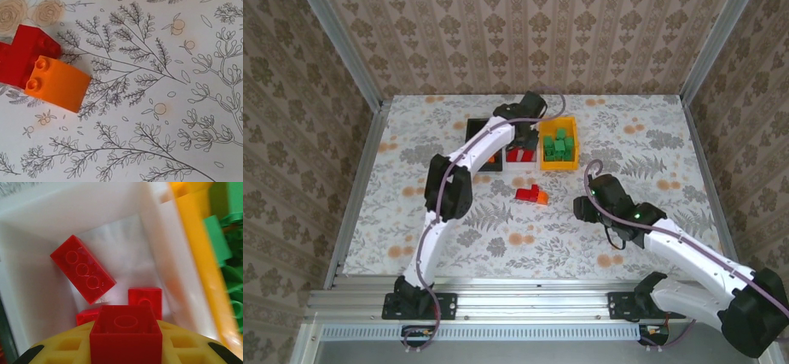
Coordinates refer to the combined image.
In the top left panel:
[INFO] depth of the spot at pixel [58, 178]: 228 millimeters
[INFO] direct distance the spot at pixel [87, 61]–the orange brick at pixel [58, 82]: 36 millimeters
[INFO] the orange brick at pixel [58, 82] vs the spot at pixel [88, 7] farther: the spot at pixel [88, 7]
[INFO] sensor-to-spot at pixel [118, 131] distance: 223 millimeters
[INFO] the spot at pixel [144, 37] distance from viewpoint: 239 millimeters
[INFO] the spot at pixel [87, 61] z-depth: 250 millimeters
